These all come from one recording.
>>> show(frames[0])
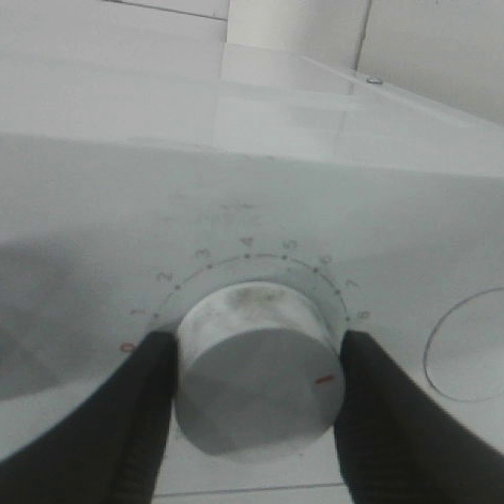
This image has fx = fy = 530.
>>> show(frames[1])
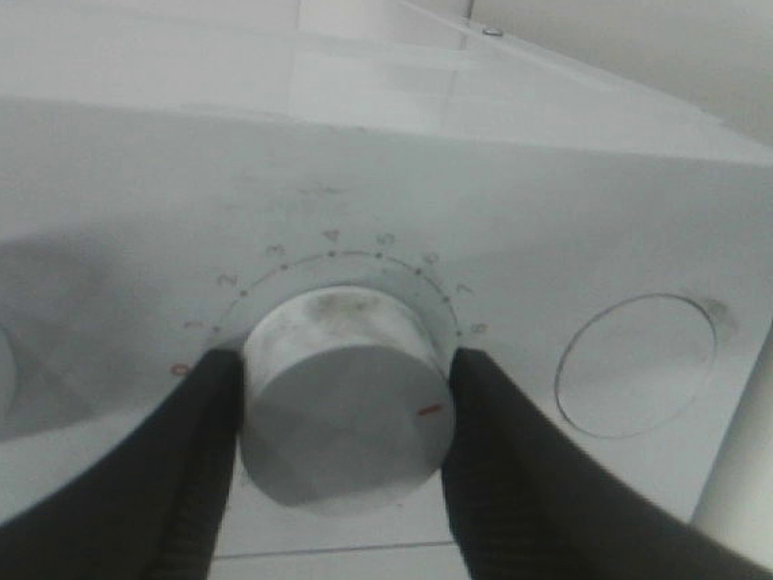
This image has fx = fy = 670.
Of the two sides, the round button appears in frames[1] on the right.
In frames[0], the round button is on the right.
